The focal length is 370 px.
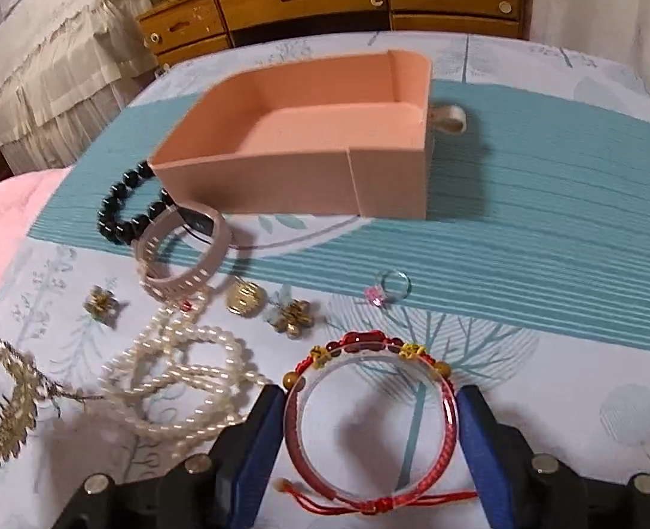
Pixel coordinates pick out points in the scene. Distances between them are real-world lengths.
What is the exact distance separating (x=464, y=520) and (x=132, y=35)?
60.27 inches

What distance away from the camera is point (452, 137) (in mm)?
232

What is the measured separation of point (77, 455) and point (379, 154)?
9.19 inches

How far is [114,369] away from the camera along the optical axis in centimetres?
18.2

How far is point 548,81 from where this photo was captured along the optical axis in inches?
10.41

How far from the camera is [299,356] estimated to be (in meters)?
0.16

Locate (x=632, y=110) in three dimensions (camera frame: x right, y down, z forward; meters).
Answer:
(0.273, -0.153, 0.224)

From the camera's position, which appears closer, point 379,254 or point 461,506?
point 461,506

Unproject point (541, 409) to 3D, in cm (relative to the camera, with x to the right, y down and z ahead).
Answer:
(8.7, 5.8, 12.2)

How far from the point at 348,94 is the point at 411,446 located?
252mm

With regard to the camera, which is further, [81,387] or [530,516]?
[81,387]

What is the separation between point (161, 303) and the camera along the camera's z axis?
0.20 metres

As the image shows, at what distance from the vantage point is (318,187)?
0.19 meters

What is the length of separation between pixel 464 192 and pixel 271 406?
0.16 m

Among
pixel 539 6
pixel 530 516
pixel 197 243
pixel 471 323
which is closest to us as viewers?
pixel 530 516

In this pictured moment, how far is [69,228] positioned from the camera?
0.29 meters

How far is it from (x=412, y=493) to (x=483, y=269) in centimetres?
11.1

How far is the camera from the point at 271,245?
20.6 centimetres

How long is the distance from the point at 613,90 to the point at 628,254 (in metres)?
0.23

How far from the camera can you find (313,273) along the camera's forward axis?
0.19 m

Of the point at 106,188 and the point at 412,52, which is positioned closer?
the point at 412,52

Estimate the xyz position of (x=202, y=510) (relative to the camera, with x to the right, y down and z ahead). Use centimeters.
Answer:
(-2.9, 5.3, 6.4)

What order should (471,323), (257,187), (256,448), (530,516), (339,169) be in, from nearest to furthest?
1. (530,516)
2. (256,448)
3. (471,323)
4. (339,169)
5. (257,187)
